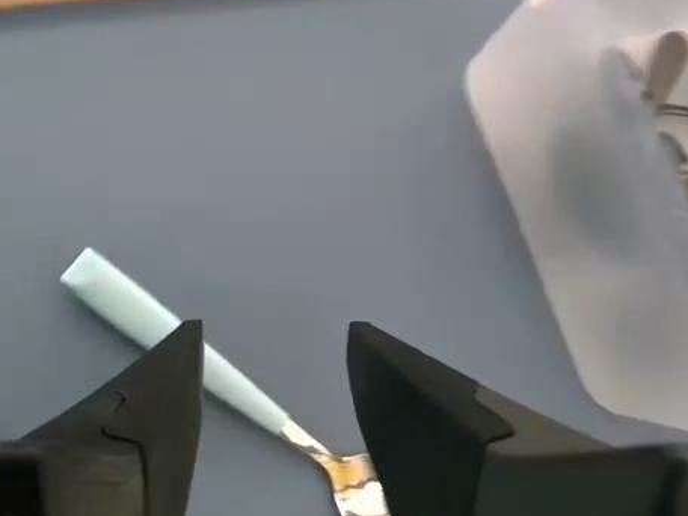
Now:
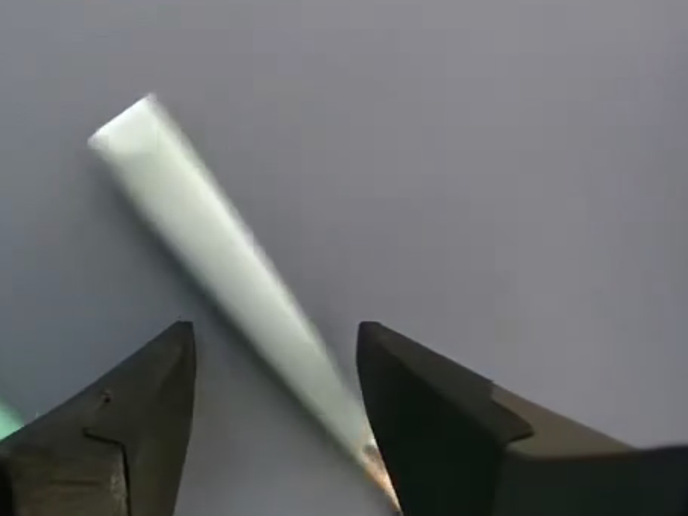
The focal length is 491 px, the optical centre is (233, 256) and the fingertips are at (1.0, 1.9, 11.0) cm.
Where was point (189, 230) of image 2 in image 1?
[141, 324]
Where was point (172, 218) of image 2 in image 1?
[127, 318]
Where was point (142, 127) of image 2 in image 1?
[93, 264]
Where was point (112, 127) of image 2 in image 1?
[75, 266]
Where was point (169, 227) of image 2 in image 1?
[127, 324]
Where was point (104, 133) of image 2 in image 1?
[71, 271]
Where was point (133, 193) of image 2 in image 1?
[96, 306]
